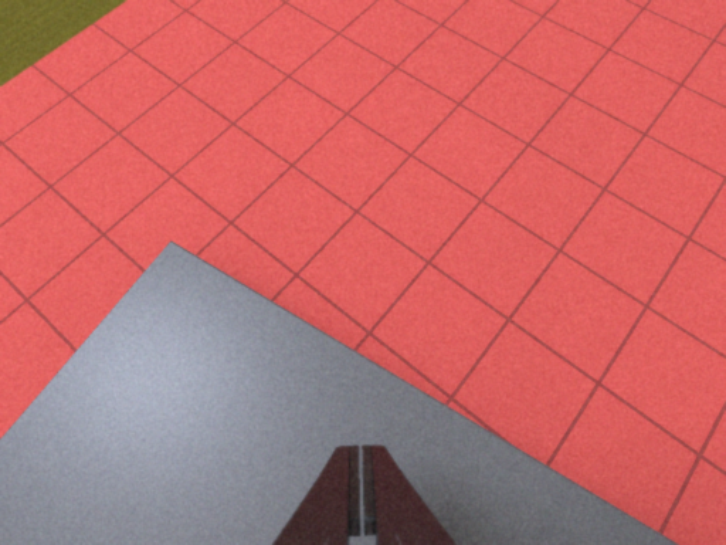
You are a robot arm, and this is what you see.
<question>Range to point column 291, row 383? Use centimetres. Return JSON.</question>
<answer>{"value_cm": 14.7}</answer>
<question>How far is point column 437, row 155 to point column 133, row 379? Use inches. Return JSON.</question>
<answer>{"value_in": 6.0}</answer>
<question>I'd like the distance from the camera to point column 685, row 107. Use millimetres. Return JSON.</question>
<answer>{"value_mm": 220}</answer>
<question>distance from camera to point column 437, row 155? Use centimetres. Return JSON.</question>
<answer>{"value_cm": 21.1}</answer>
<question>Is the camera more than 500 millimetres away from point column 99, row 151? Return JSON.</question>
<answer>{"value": false}</answer>
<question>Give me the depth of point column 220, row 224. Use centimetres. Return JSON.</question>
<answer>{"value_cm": 19.9}</answer>
